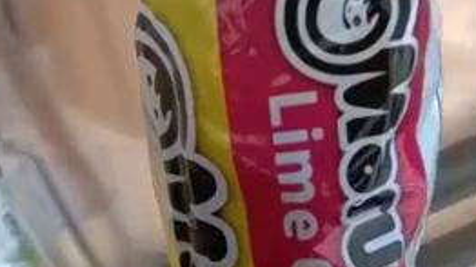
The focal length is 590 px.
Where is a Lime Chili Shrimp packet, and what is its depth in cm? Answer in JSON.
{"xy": [317, 138], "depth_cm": 6.9}
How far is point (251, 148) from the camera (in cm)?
7.0
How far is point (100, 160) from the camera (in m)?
0.246
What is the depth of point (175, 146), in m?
0.074
